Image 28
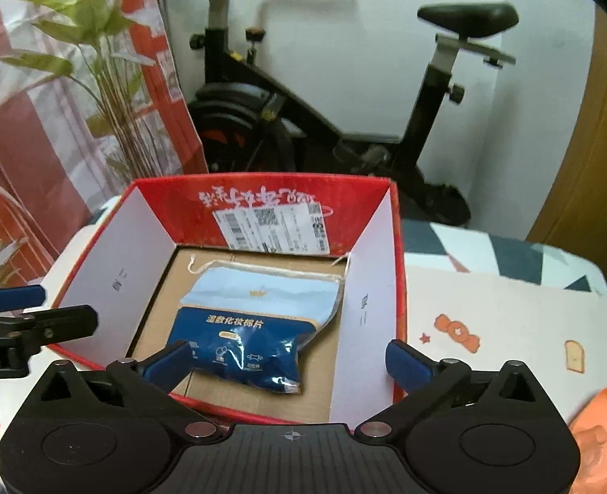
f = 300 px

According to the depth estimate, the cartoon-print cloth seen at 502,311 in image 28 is 299 mm from the camera.
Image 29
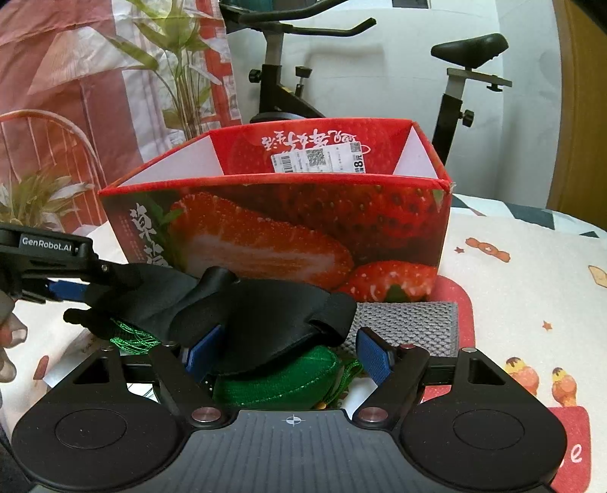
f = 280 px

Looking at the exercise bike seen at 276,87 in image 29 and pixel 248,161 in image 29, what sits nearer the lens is pixel 248,161 in image 29.
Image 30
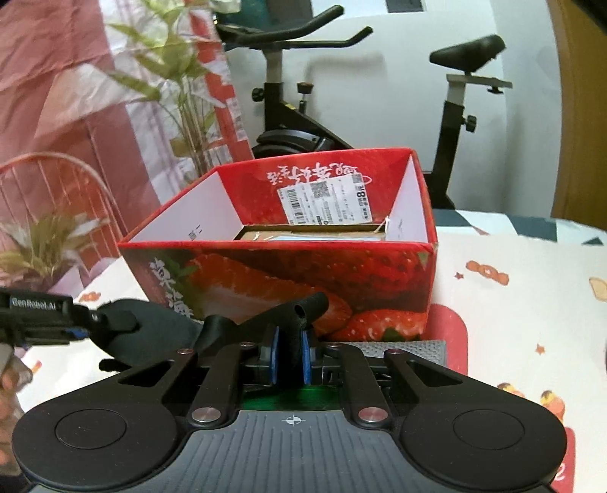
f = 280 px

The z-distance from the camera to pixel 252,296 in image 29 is 165 mm.
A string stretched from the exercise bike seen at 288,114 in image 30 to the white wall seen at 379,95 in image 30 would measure 379 mm.
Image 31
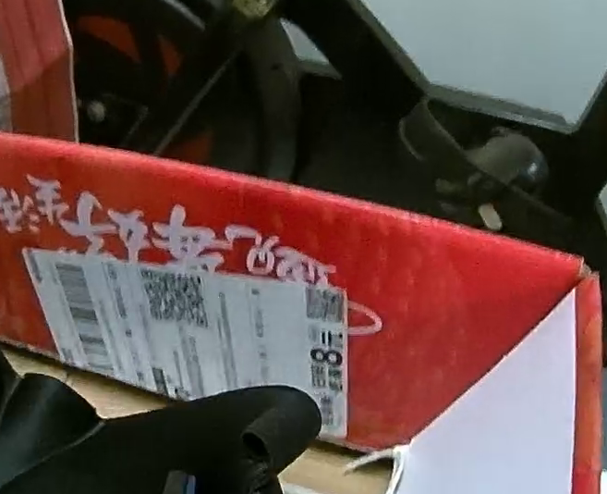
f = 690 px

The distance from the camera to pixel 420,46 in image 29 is 716 mm.
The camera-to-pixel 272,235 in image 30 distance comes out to 446 mm.
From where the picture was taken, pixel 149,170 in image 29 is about 288 mm away.
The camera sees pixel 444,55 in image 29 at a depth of 529 mm.
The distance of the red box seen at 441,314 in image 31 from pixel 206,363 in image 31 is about 95 mm.
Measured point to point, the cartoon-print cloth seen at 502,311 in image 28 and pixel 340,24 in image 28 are 910 mm apart.
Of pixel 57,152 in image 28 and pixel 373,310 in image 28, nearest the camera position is pixel 373,310 in image 28.
